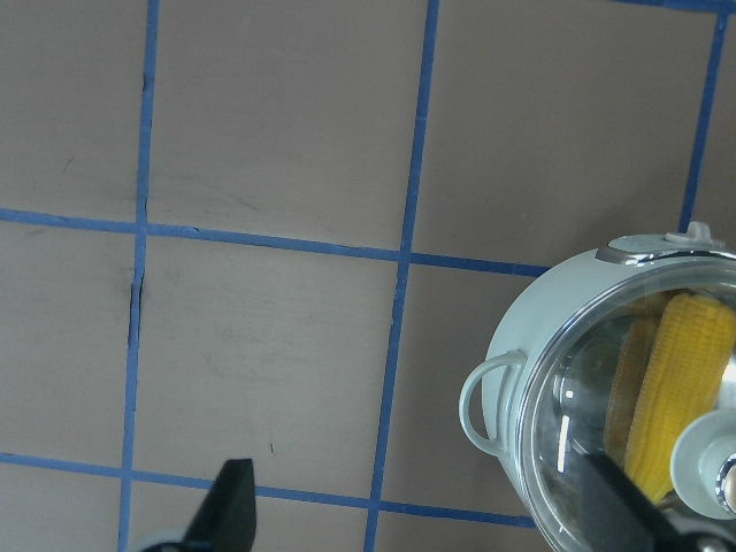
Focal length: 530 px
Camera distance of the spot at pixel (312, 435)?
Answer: 50.1 cm
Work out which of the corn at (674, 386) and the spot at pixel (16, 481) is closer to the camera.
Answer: The corn at (674, 386)
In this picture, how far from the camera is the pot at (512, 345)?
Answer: 39.6 cm
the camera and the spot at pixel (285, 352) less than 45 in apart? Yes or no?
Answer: Yes
